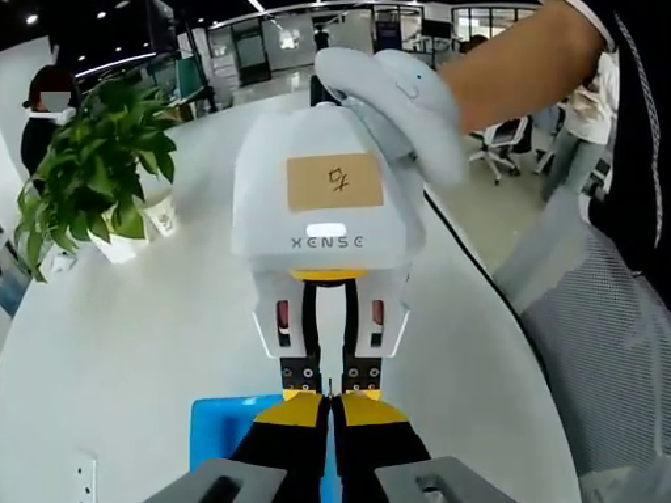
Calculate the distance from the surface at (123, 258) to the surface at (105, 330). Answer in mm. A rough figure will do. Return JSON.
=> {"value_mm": 176}
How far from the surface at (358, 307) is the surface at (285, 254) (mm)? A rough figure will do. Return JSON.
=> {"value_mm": 80}
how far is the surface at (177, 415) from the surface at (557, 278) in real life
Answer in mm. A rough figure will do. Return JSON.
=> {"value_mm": 500}
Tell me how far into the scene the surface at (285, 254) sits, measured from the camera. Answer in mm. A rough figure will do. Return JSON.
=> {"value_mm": 75}
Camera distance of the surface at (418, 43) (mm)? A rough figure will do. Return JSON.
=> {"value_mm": 3918}
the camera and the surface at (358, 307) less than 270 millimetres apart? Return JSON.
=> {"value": true}
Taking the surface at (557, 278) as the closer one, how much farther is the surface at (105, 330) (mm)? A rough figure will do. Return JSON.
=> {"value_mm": 55}
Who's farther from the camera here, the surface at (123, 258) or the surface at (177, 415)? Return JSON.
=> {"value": "surface at (123, 258)"}
